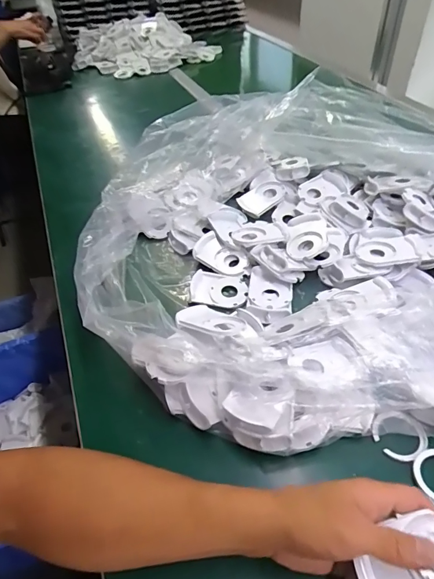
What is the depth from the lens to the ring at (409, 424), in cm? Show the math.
Edges: (372, 436), (427, 436)
Real span across the line of sight ≈ 5.5 cm
Span in pixels = 427 - 372 = 55 px
Focal length ≈ 390 px
Depth = focal length · real span / span in pixels = 390 · 5.5 / 55 = 39.0 cm
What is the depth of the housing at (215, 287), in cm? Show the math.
Edges: (190, 284), (247, 295)
Real span across the line of sight ≈ 8.1 cm
Span in pixels = √((247 - 190)² + (295 - 284)²) = 58 px
Depth = focal length · real span / span in pixels = 390 · 8.1 / 58 = 54.5 cm
